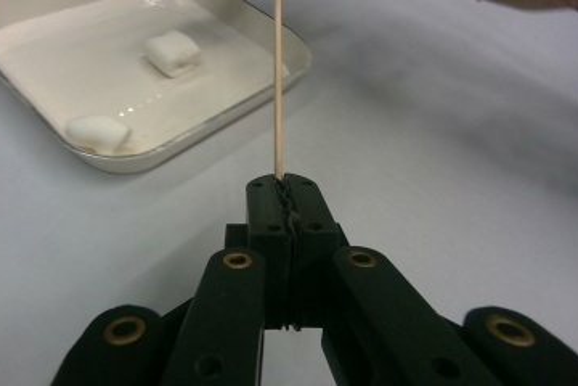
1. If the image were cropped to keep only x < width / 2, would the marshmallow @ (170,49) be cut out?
no
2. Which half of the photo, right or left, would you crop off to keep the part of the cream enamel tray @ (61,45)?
right
